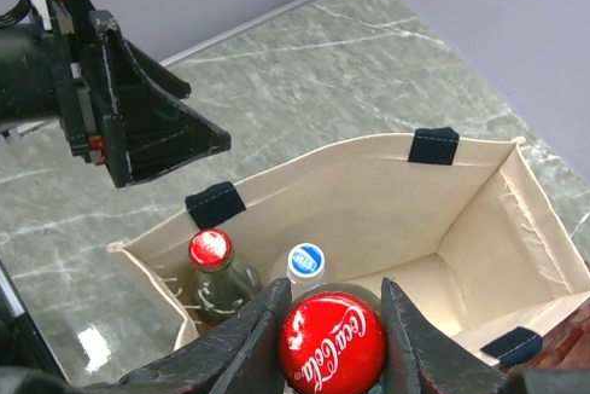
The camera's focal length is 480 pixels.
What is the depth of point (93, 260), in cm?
56.9
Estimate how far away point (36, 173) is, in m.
0.60
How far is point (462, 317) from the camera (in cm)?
58.7
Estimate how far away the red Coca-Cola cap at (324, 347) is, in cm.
9.0
